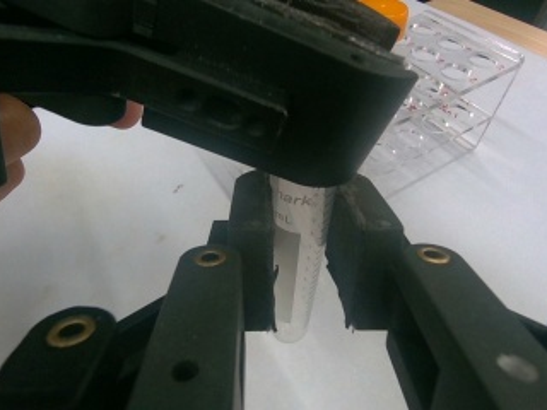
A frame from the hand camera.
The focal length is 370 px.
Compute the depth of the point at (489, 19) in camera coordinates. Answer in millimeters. The point at (489, 19) sits about 455 mm away.
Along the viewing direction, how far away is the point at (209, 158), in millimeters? About 270 mm.
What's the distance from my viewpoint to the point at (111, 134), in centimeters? About 28.8 cm.
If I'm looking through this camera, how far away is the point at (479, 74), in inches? Depth: 8.4 in.
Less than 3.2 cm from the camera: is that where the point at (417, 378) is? no
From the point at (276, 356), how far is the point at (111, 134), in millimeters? Around 210 mm, point to point.
